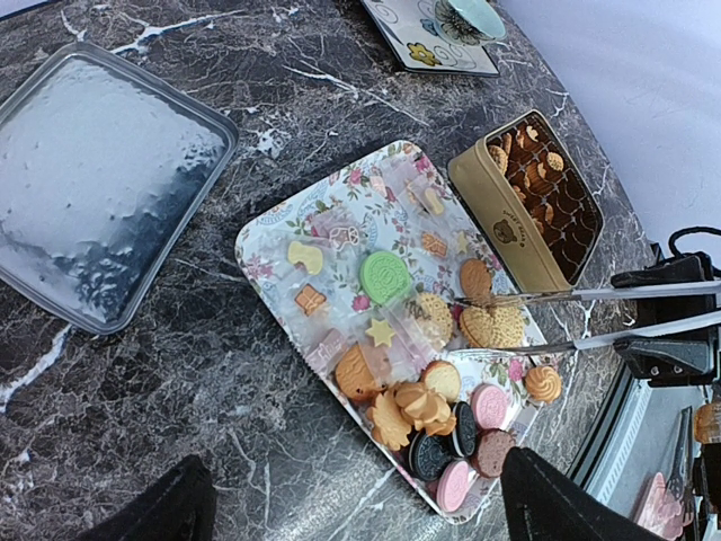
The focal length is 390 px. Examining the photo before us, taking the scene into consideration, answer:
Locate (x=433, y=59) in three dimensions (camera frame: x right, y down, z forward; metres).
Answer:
(0.103, -0.267, 0.429)

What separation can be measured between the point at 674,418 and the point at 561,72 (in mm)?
798

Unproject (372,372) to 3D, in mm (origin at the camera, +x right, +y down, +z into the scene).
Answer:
(15, 71, 267)

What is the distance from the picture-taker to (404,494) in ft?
0.88

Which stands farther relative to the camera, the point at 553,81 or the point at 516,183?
the point at 553,81

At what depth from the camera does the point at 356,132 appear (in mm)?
346

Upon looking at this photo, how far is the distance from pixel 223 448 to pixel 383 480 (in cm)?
12.3

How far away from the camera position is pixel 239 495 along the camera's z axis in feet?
0.71

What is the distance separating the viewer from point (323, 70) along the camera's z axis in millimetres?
351

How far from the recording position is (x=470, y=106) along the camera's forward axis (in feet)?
1.49

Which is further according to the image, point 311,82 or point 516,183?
point 516,183

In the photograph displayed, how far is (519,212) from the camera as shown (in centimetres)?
34.5

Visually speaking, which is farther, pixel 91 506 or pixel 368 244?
pixel 368 244

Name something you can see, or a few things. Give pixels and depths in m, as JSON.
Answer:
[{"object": "flowery tray", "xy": [272, 239], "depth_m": 0.273}, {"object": "silvery lid", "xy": [103, 182], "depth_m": 0.225}, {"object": "cookies", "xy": [411, 407], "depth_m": 0.254}, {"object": "gold tin", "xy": [530, 215], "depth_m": 0.340}]

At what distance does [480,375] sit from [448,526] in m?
0.14

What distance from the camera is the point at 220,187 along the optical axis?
26.9 cm

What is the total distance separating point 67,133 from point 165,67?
4.07 inches

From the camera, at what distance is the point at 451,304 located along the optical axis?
0.34 metres
